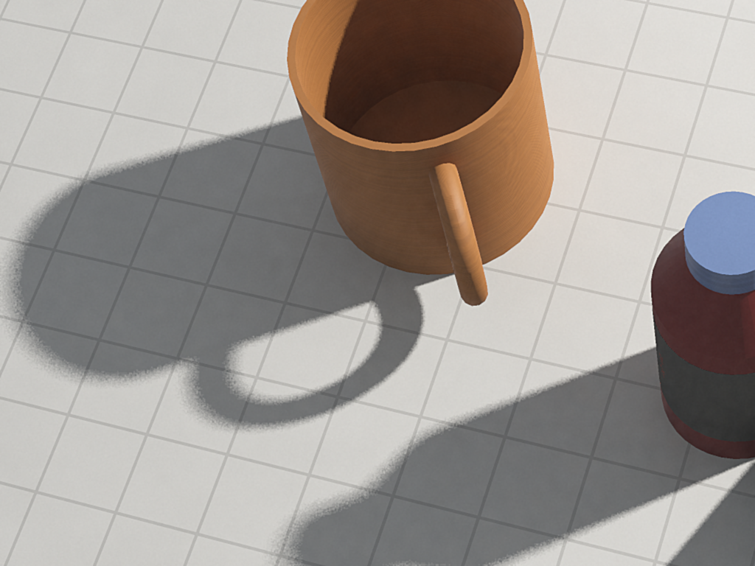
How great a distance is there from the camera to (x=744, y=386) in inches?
30.22

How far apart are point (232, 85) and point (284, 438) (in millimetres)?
157

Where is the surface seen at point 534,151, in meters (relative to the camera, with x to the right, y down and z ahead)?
(0.057, -0.047, 0.843)

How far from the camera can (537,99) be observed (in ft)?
2.72

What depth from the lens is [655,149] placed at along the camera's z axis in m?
0.88

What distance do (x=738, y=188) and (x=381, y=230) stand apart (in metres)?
0.14

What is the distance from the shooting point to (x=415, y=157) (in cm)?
79.8

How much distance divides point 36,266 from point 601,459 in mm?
233

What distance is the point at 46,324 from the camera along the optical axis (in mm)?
887

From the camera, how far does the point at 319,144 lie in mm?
824

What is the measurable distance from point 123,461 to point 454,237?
15.5 centimetres

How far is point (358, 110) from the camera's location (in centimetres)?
90.1

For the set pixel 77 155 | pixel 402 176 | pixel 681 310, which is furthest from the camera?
pixel 77 155

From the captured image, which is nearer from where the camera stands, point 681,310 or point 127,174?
point 681,310

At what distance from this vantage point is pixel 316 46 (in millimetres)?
846

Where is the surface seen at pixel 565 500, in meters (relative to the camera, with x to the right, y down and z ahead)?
(0.066, 0.076, 0.821)
